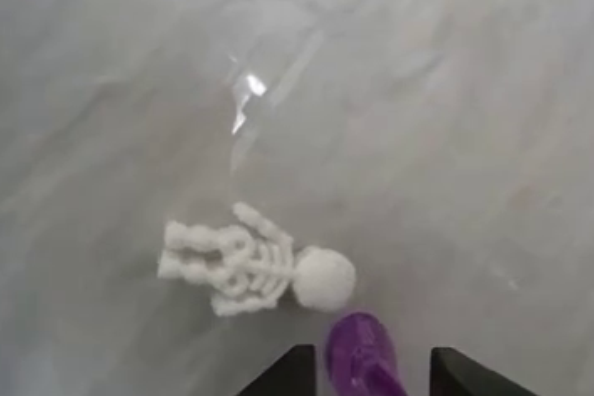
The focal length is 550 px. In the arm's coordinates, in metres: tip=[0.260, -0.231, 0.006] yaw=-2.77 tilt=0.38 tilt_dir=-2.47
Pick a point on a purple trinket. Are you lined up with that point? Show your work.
Purple trinket: pixel (361, 363)
Spot straight below the gripper: (375, 370)
Offset right in the picture: about -0.003 m
Offset up in the picture: about 0.002 m
Picture right, in the arm's axes = (cos(yaw), sin(yaw)) = (cos(-2.77), sin(-2.77)) = (-0.932, -0.363)
Picture up, in the arm's axes = (-sin(yaw), cos(yaw)) = (0.363, -0.932)
Move = offset right * picture right + offset up * picture up = -0.003 * (-0.932, -0.363) + 0.002 * (0.363, -0.932) = (0.004, -0.001) m
Goal = tip + move = (0.260, -0.231) + (0.004, -0.001) = (0.264, -0.232) m
Distance to move = sqrt(0.004^2 + (-0.001)^2) = 0.004 m
Lined up (within 0.02 m)? 0.004 < 0.02, so yes
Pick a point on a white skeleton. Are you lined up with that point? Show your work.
White skeleton: pixel (254, 269)
Spot straight below the gripper: (375, 370)
Offset right in the picture: about -0.024 m
Offset up in the picture: about 0.023 m
Picture right, in the arm's axes = (cos(yaw), sin(yaw)) = (cos(-2.77), sin(-2.77)) = (-0.932, -0.363)
Picture up, in the arm's axes = (-sin(yaw), cos(yaw)) = (0.363, -0.932)
Move = offset right * picture right + offset up * picture up = -0.024 * (-0.932, -0.363) + 0.023 * (0.363, -0.932) = (0.031, -0.013) m
Goal = tip + move = (0.260, -0.231) + (0.031, -0.013) = (0.291, -0.244) m
Distance to move = sqrt(0.031^2 + (-0.013)^2) = 0.034 m
Lined up (within 0.02 m)? 0.034 >= 0.02, so no
